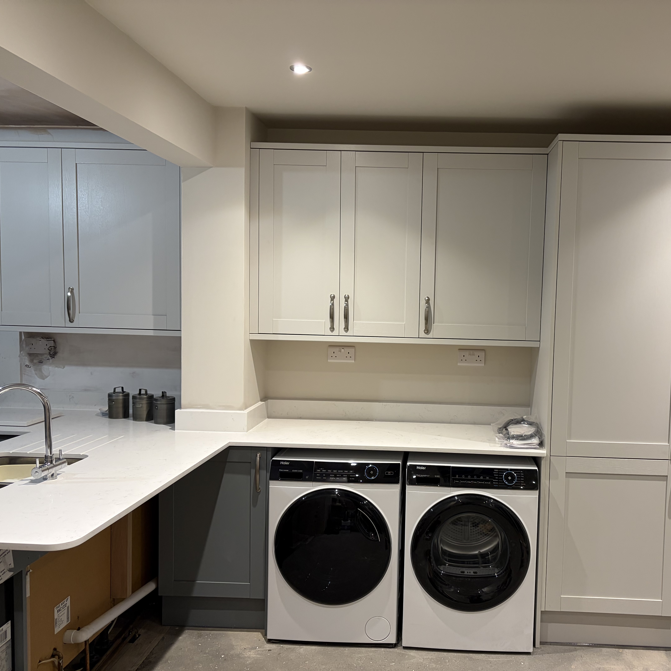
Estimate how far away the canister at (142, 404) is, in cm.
354.8
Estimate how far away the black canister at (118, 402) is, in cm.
359.6
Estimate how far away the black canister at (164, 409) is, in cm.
348.6
